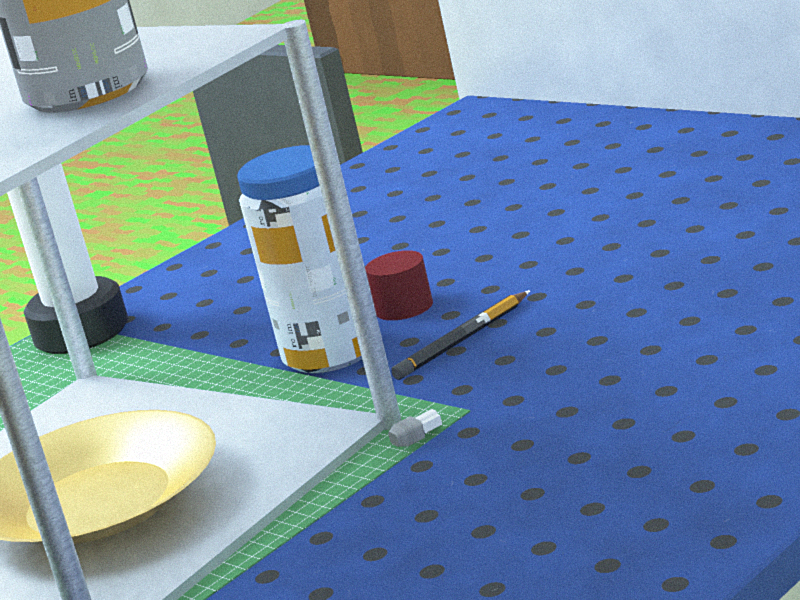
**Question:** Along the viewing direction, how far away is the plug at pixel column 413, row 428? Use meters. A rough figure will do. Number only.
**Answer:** 1.2

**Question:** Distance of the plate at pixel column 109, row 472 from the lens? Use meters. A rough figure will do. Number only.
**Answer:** 1.3

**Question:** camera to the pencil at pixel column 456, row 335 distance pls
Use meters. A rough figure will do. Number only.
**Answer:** 1.4

